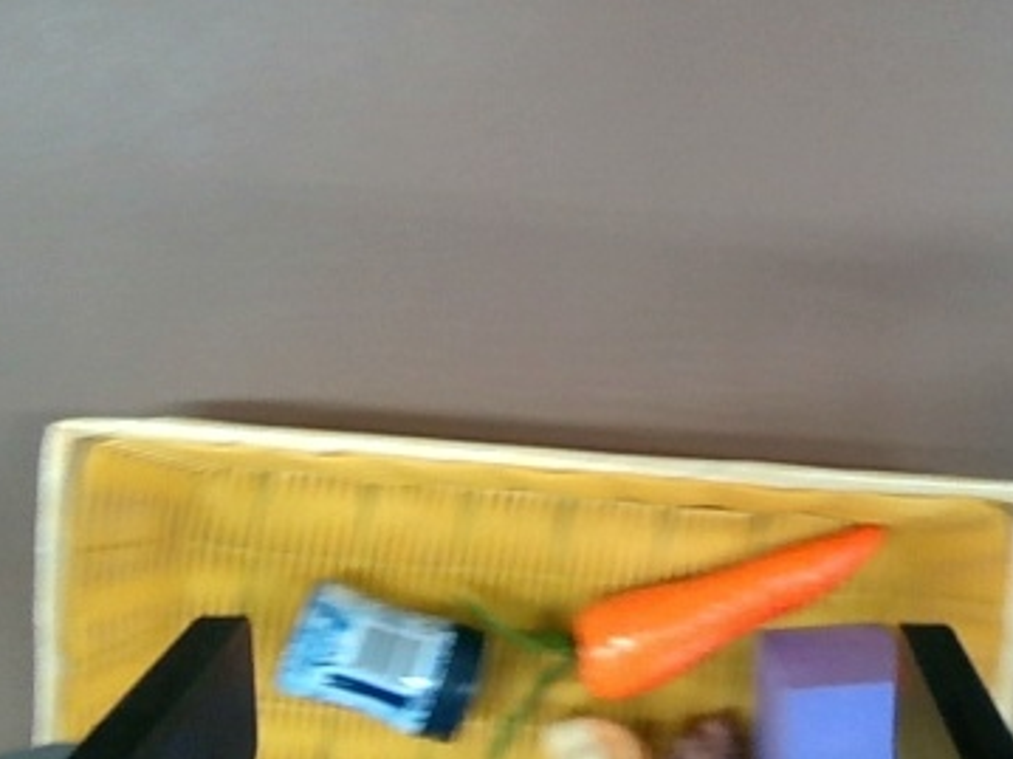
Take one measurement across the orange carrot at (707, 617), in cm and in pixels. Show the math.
True size ≈ 12.5 cm
Edge pixels: (579, 660), (855, 568)
Apparent size = sqrt((855 - 579)^2 + (660 - 568)^2) = 291 px
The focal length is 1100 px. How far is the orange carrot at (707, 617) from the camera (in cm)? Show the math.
Distance from the camera = focal length * true size / apparent size = 1100 * 12.5 / 291 = 47.3 cm
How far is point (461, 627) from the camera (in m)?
0.463
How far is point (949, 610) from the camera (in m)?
0.476
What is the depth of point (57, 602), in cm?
41.6
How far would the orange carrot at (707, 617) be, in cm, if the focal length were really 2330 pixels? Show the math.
Distance from the camera = focal length * true size / apparent size = 2330 * 12.5 / 291 = 100.1 cm
